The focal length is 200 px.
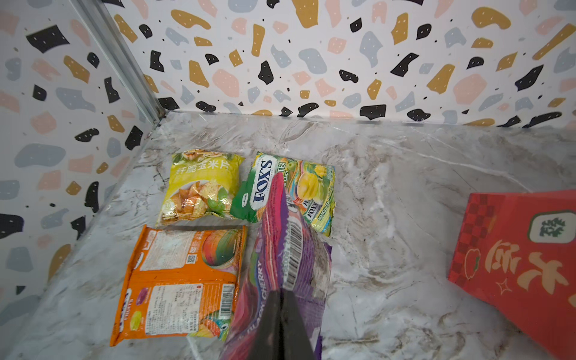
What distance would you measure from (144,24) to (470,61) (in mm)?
575

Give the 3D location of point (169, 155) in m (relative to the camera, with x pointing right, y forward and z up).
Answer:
(-0.234, 0.409, 0.060)

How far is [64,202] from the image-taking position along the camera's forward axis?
346 mm

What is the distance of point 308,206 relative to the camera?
0.968ft

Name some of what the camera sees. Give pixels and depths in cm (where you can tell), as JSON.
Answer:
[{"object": "orange packet", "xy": [180, 280], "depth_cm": 24.2}, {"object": "purple packet", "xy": [289, 249]}, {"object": "yellow packet", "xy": [203, 183], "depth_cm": 30.5}, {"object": "paper bag", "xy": [523, 259], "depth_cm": 18.1}]

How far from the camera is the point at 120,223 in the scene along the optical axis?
0.328 m

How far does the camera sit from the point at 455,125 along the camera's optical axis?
1.477ft

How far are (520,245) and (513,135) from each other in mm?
377

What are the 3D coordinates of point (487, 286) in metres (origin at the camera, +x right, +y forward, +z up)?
(0.211, 0.209, -0.096)

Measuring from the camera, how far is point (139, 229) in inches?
12.63

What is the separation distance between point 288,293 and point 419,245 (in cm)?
29.1

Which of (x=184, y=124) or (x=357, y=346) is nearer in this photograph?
(x=357, y=346)

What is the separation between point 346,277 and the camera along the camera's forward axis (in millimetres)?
274

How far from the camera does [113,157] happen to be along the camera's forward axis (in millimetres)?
426

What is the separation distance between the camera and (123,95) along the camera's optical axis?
43.3 centimetres

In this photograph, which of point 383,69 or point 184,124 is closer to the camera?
point 383,69

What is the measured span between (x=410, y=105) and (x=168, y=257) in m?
0.516

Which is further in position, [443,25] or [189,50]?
[189,50]
